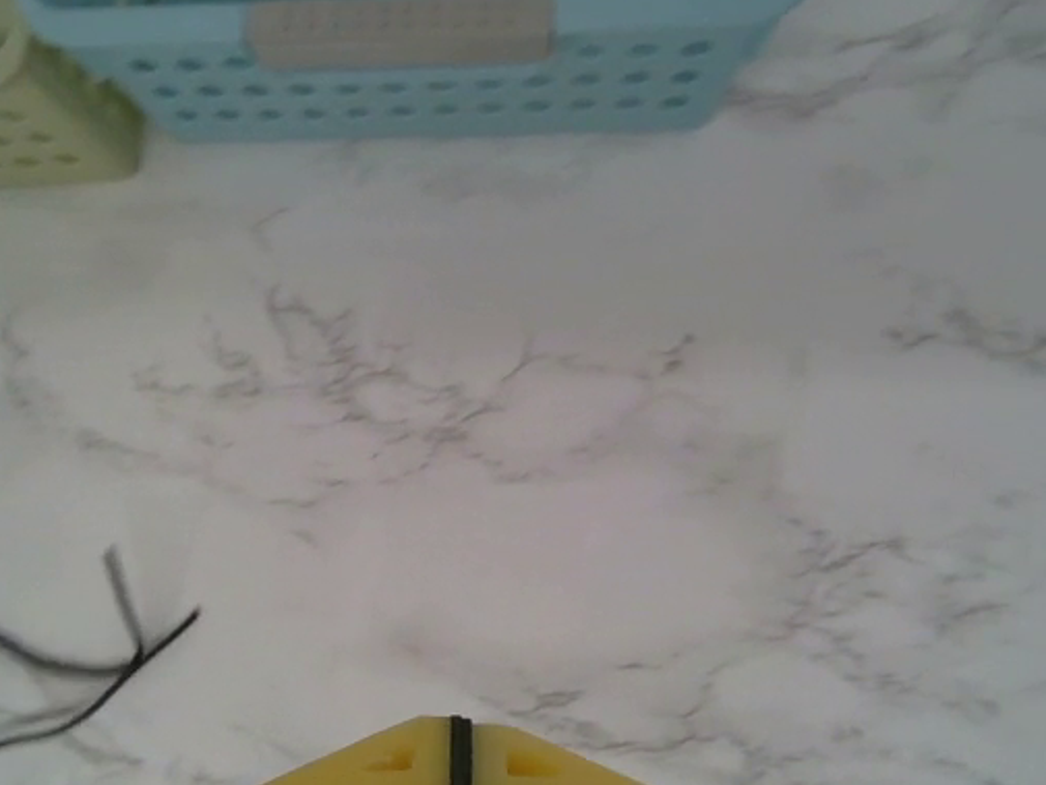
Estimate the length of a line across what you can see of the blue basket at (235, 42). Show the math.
Physical span: about 19.1 cm
Edge pixels: (56, 44), (761, 44)
Span in the image = 761 - 56 = 705 px
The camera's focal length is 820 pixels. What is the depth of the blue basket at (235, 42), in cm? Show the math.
Distance from the camera = focal length * physical span / span in the image = 820 * 19.1 / 705 = 22.2 cm
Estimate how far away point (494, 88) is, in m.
0.247
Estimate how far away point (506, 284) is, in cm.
28.2
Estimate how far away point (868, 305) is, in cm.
26.8
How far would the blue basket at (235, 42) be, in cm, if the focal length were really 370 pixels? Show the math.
Distance from the camera = focal length * physical span / span in the image = 370 * 19.1 / 705 = 10.0 cm
